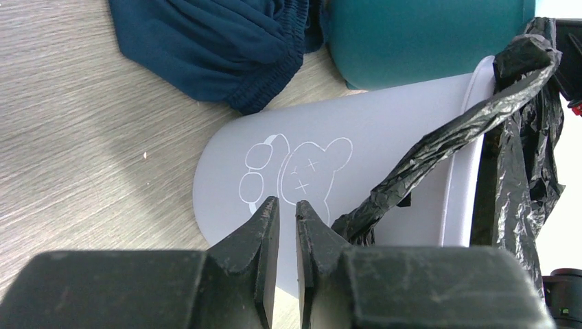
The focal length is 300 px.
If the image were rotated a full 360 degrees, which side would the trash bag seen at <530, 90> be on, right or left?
Right

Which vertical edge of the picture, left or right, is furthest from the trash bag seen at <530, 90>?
Left

